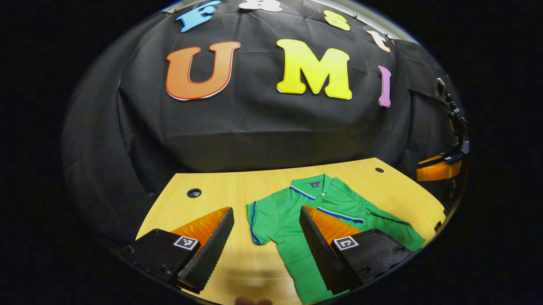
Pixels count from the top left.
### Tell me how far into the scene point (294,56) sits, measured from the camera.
39.5 centimeters

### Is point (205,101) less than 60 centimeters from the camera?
yes

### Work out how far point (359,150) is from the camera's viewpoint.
61.7 centimeters

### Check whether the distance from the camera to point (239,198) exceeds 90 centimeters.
no

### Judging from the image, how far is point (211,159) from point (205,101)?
24.6 centimeters

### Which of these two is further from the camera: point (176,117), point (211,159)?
point (211,159)

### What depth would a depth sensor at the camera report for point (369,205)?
30.2 centimeters

